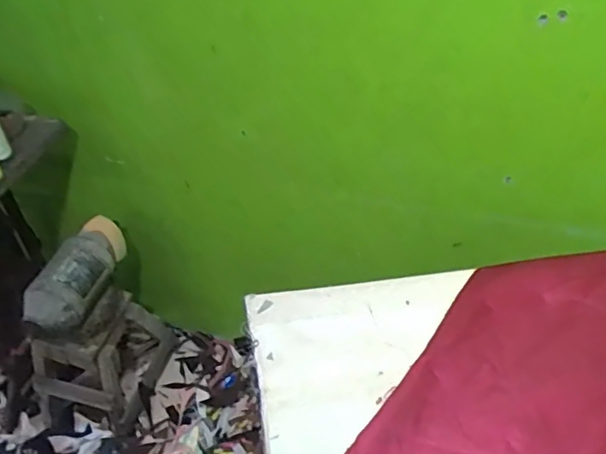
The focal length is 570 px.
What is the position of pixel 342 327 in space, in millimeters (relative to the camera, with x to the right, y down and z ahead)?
(53, 135, 770)

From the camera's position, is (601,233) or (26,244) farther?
(26,244)

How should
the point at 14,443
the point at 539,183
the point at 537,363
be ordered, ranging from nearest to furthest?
the point at 537,363, the point at 539,183, the point at 14,443

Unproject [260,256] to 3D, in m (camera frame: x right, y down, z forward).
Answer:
(-0.098, 0.067, 1.314)

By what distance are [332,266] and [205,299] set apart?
41.2 cm

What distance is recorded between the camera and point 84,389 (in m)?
1.332

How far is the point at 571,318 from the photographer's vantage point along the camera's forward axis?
0.774 meters

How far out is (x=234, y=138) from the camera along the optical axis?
111.9 cm

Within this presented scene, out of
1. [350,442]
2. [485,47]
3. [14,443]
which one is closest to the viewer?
[350,442]

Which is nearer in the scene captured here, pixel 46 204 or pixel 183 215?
pixel 183 215

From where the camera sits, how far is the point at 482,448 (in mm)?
643

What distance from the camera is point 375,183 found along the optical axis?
1.152 metres

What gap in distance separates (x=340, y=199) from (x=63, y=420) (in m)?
0.933

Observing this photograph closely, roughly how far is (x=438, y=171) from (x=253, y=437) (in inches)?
31.10

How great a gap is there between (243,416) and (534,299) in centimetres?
89.1

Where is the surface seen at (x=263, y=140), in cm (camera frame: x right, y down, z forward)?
(-7.5, -16.7, 110.4)

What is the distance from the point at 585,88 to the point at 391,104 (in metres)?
0.309

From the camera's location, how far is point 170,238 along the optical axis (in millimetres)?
1364

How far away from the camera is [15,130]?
1.106 meters

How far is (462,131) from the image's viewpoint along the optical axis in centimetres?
104.3

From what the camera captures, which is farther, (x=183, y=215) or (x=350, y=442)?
(x=183, y=215)

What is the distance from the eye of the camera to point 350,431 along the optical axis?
0.666 meters

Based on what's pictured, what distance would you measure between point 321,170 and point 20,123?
589 mm
